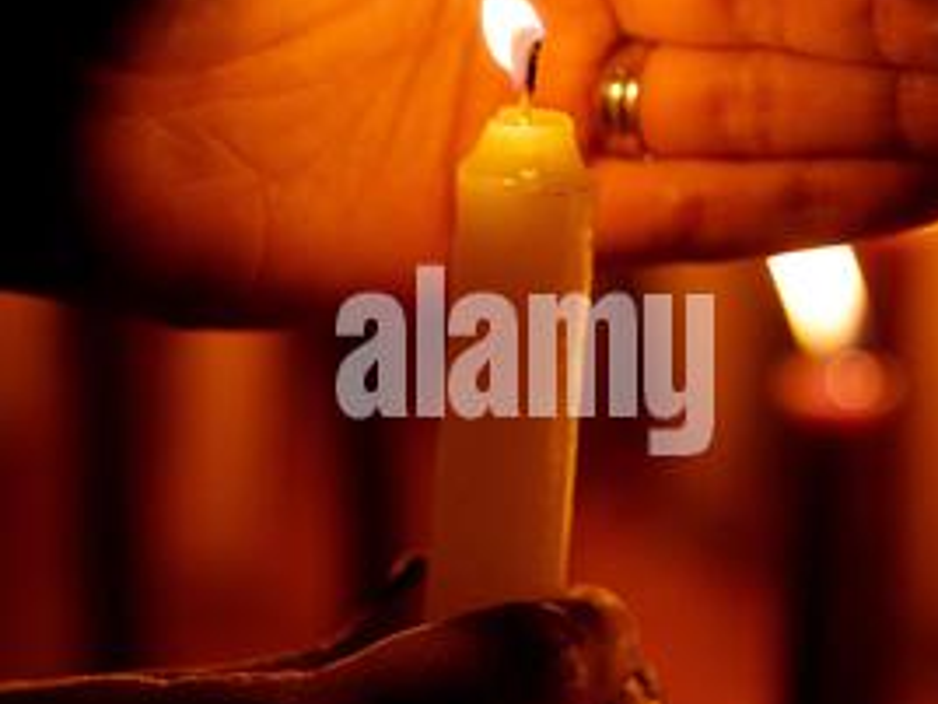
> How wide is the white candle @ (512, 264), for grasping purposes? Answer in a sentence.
I'd say 2 cm.
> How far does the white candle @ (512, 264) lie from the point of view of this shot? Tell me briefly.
Around 50 cm.
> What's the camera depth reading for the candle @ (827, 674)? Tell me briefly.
About 62 cm.
